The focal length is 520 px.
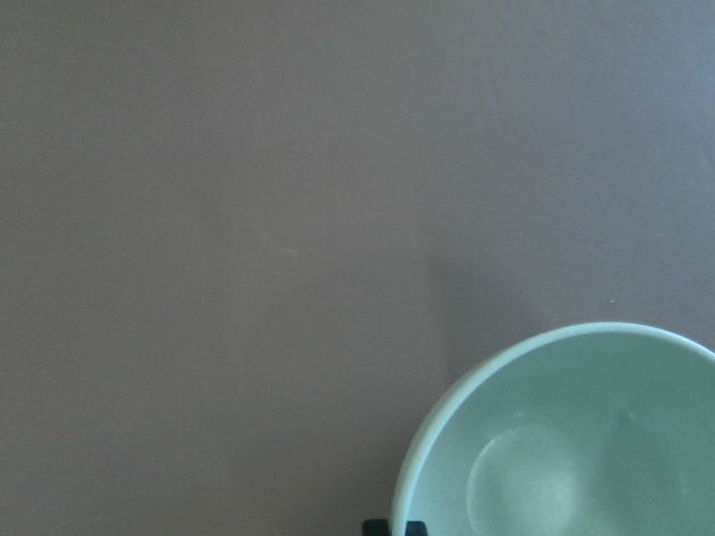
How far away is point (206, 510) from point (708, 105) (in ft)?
0.943

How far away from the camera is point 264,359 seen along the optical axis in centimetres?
21.3

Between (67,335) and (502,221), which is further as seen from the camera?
(502,221)

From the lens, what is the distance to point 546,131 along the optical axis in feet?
0.768

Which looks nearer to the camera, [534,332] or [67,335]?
[67,335]

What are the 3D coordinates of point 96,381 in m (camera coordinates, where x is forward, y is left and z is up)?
(0.205, 0.103, -0.044)

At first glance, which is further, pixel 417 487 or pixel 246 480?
pixel 246 480

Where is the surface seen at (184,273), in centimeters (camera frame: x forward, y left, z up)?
(21.2, 7.1, -0.1)

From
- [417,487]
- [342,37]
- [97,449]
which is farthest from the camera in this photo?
[342,37]

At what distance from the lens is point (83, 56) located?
0.701ft

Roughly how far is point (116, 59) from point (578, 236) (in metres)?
0.212

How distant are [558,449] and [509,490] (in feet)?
0.078

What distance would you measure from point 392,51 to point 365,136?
0.040 m

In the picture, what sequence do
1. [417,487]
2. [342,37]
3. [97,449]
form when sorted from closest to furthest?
[417,487] < [97,449] < [342,37]

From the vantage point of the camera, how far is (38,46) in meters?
0.212

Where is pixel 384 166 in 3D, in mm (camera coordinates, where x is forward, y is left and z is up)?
(224, -12, 45)

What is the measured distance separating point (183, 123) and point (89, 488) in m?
0.151

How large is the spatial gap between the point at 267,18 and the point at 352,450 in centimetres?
18.7

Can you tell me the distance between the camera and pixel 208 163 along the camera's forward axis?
0.216 m

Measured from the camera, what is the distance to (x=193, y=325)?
0.692 ft

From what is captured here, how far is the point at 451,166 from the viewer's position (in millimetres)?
228

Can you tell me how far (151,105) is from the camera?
215 millimetres

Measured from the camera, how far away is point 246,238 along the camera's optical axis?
21.6 centimetres
